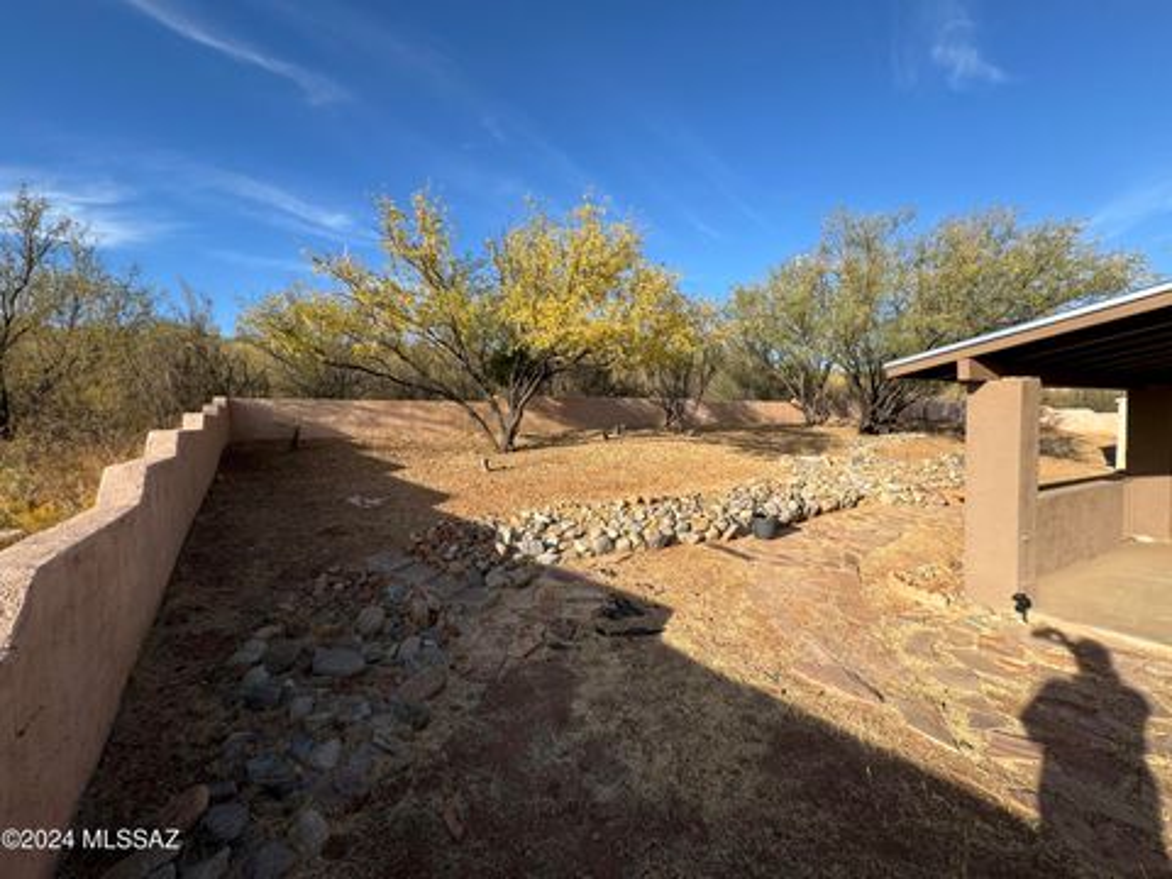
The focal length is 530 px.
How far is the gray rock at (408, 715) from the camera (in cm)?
299.8
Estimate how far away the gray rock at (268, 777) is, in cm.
246.9
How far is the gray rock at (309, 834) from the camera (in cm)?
221.5
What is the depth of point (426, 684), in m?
3.27
